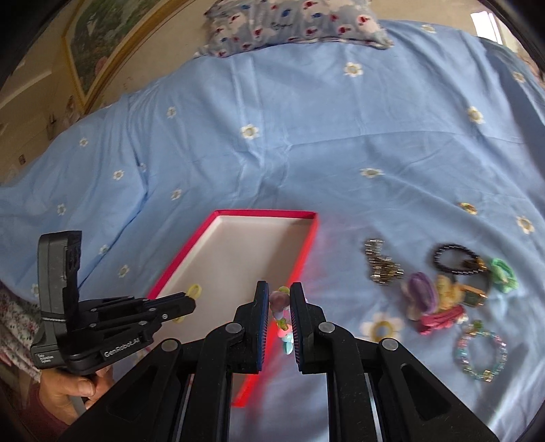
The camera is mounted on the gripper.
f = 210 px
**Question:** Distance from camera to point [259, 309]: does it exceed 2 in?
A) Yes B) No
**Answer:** A)

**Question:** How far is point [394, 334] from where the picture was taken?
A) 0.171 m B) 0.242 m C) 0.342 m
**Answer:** A)

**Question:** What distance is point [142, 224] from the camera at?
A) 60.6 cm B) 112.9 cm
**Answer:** A)

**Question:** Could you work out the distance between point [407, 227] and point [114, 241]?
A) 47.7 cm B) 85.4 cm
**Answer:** B)

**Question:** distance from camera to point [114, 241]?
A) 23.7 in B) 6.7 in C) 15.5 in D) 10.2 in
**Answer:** A)

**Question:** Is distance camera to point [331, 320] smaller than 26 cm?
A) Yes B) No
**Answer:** A)

